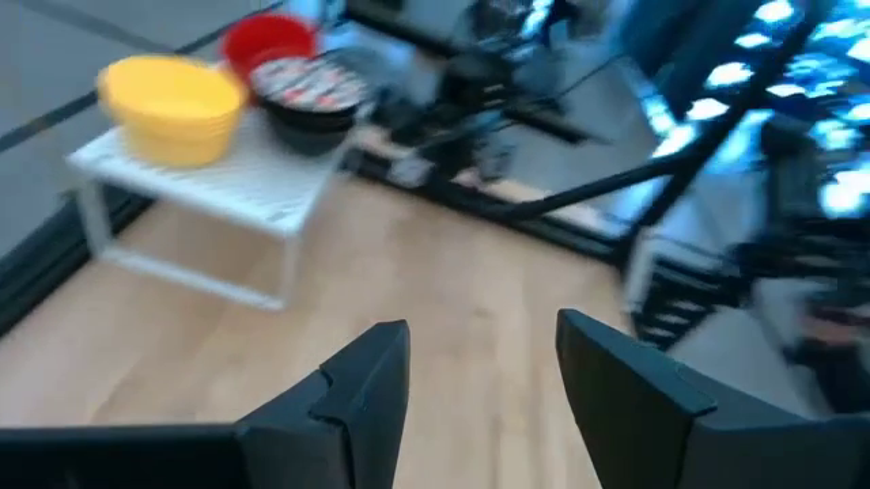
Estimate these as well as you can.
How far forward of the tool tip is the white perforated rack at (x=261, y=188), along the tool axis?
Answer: Estimated 35.6 centimeters.
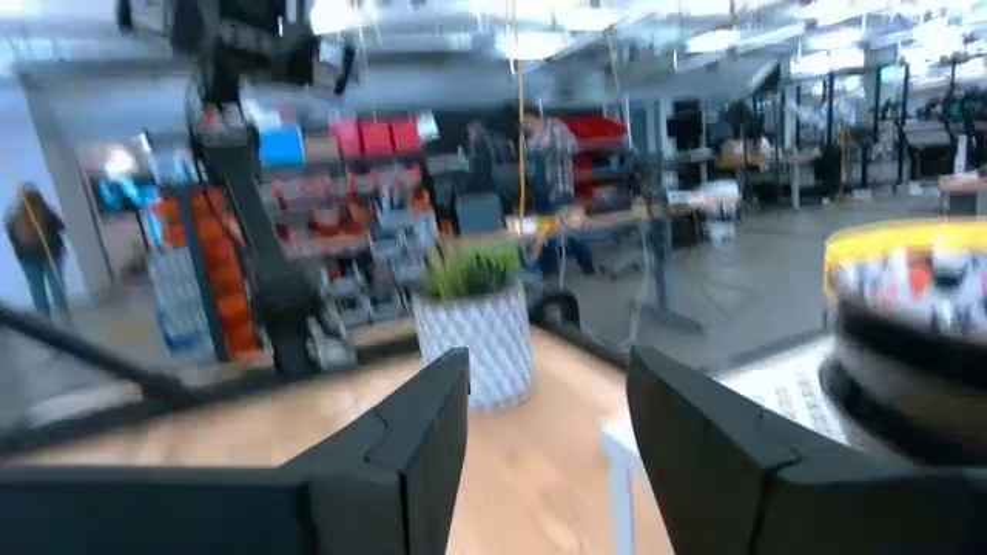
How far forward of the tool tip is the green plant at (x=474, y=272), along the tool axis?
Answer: Estimated 41.8 centimeters.
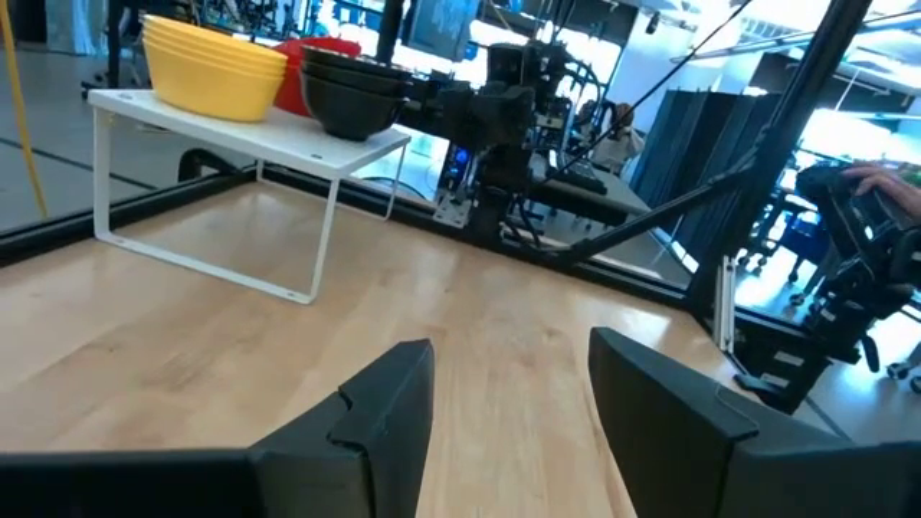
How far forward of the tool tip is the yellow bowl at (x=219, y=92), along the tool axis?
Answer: Estimated 32.4 centimeters.
